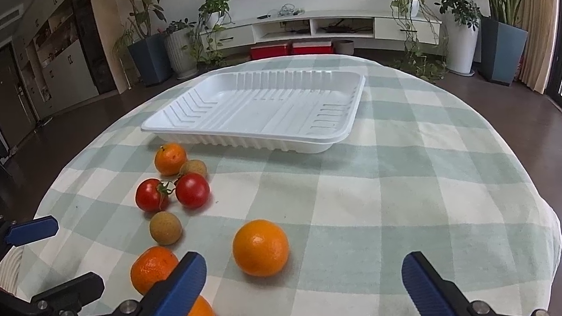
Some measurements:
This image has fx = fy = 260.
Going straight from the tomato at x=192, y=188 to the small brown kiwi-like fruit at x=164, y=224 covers 4.1 cm.
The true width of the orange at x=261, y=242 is 3.5 cm.
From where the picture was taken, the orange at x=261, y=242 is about 14.7 cm away.
